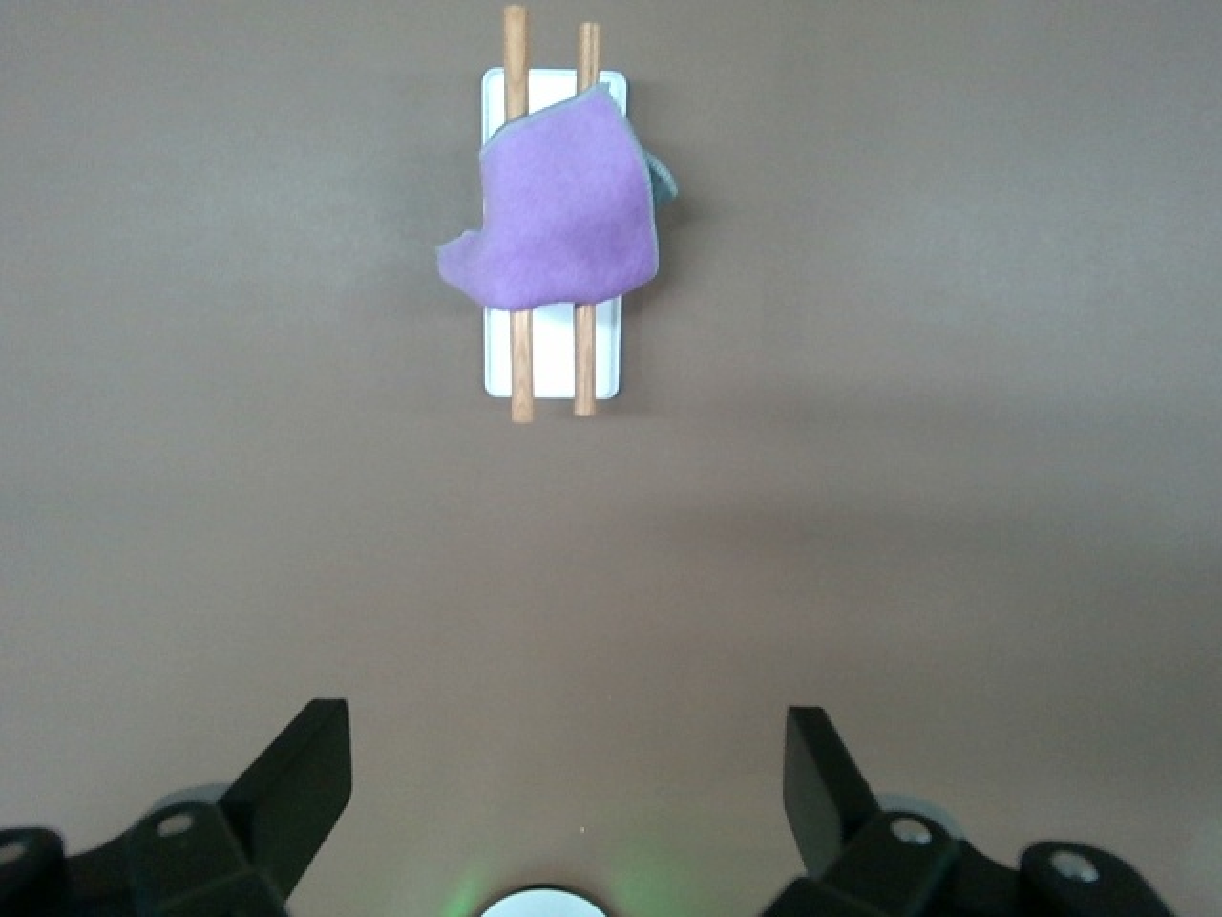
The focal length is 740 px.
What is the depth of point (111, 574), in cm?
61.2
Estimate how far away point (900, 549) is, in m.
0.625
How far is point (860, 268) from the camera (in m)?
0.579
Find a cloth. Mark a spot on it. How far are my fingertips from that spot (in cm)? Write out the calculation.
Where the fingertips would meet: at (570, 746), depth ≈ 16.4 cm
Cloth: at (569, 180), depth ≈ 43.0 cm
Ahead = object depth − fingertip depth = 43.0 − 16.4 = 26.6 cm
Right of the fingertips ≈ -1.7 cm
Down from the fingertips ≈ -22.9 cm
Straight-line distance = √(ahead² + right² + down²) = √(26.6² + (-1.7)² + (-22.9)²) = 35.1 cm
